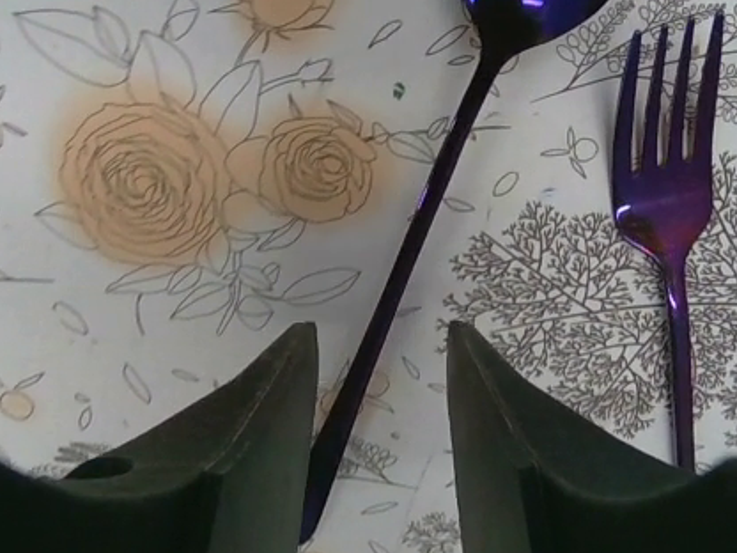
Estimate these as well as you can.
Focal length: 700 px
Tell me the distance from the camera to the surface at (558, 98).
A. 10 cm
B. 6 cm
C. 16 cm
D. 4 cm
-> C.
What depth does the camera see the surface at (427, 174) at?
A. 11 cm
B. 8 cm
C. 16 cm
-> C.
Length of the straight line joining the surface at (723, 355) and the surface at (55, 334)?
A. 18 cm
B. 12 cm
-> A.
Of the surface at (486, 70) and the surface at (665, 419), which lies nearer to the camera?
A. the surface at (665, 419)
B. the surface at (486, 70)
-> B.
Find the depth of the surface at (507, 55).
A. 3 cm
B. 8 cm
C. 14 cm
D. 5 cm
-> C.
